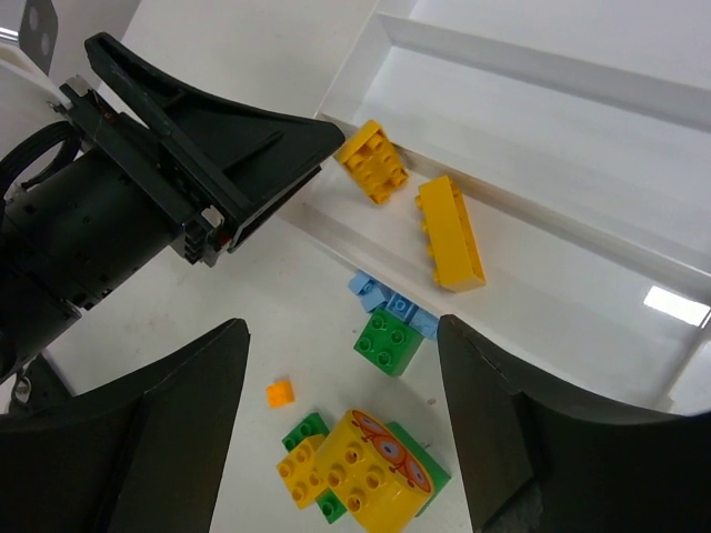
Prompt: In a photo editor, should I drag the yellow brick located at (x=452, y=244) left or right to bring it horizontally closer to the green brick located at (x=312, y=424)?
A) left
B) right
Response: A)

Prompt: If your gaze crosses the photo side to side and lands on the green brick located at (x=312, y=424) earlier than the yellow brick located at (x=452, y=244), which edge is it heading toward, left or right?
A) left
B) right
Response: B)

